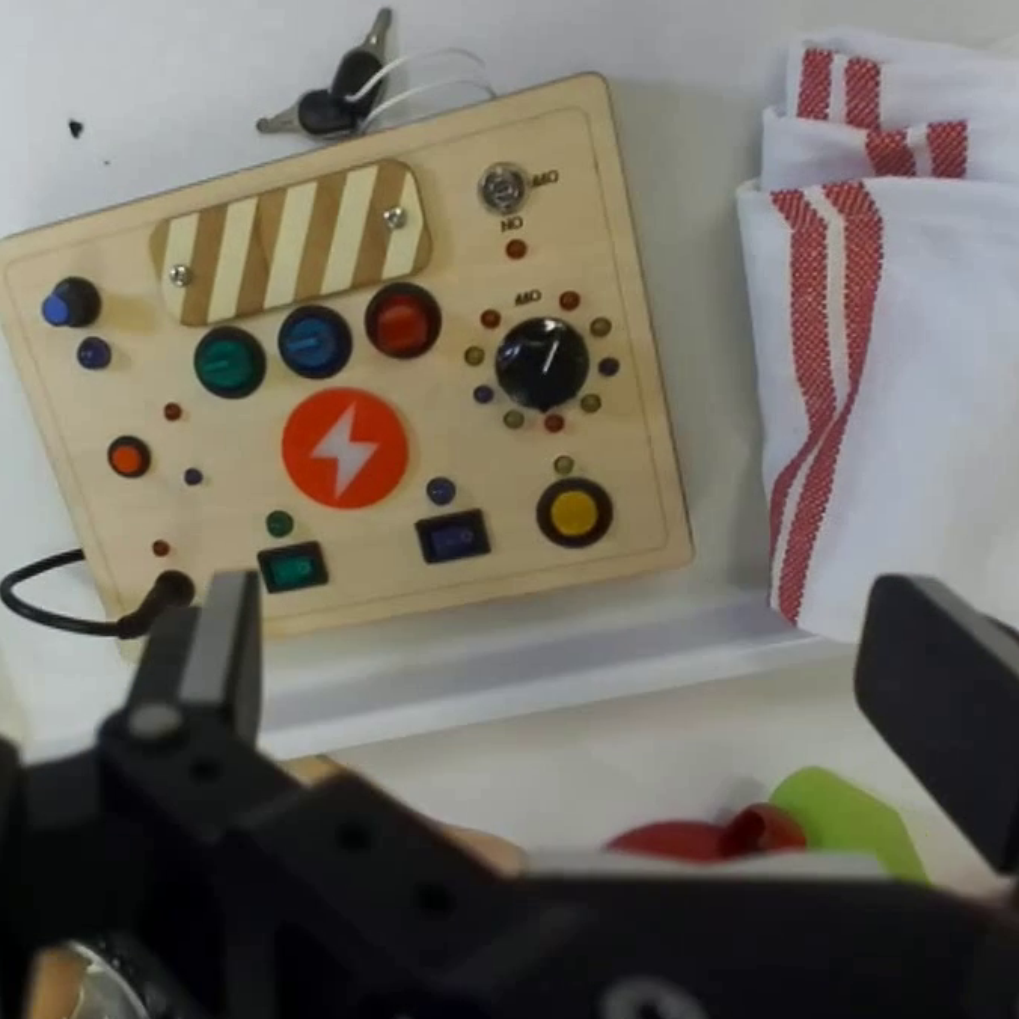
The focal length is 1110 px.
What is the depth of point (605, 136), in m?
0.300
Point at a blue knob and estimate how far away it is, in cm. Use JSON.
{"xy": [315, 342], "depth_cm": 32.7}
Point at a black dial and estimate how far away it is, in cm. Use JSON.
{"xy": [543, 365], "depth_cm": 31.3}
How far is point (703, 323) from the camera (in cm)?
34.0
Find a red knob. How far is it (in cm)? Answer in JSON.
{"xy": [403, 321], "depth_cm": 32.0}
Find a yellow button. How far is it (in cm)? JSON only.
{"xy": [573, 513], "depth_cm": 33.8}
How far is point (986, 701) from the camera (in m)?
0.132
